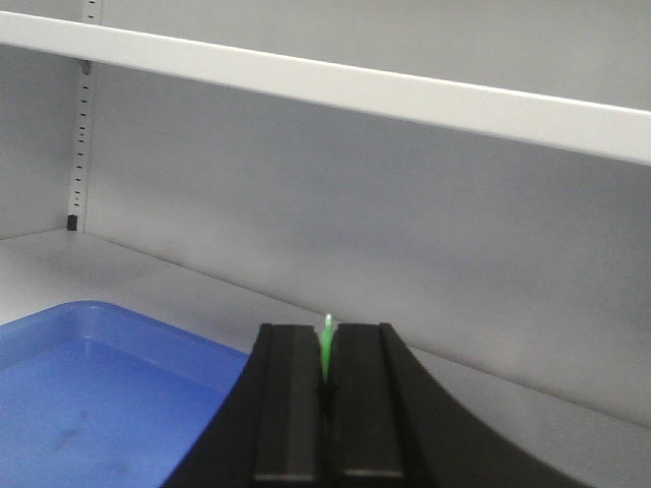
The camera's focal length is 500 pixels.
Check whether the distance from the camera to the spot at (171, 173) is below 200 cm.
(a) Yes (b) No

a

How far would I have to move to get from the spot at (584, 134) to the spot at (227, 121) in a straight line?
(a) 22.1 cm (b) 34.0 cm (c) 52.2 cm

c

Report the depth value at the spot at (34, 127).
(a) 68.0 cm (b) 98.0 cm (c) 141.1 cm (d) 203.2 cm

a

